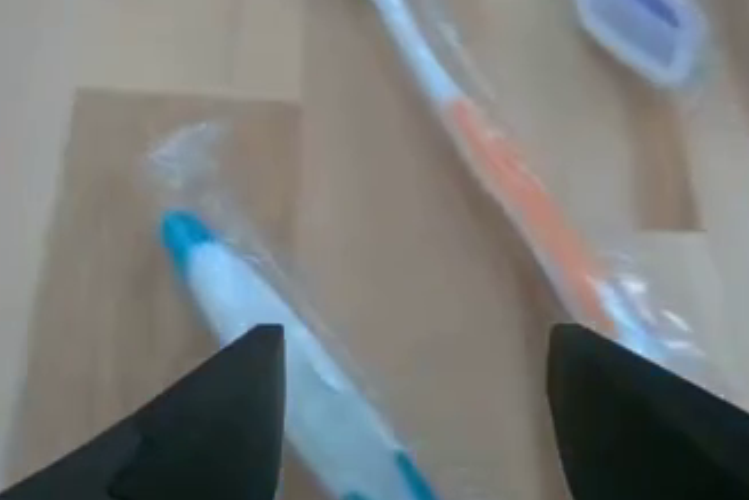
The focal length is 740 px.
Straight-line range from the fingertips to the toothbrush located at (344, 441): 2.5 cm.
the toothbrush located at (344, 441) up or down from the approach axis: Down.
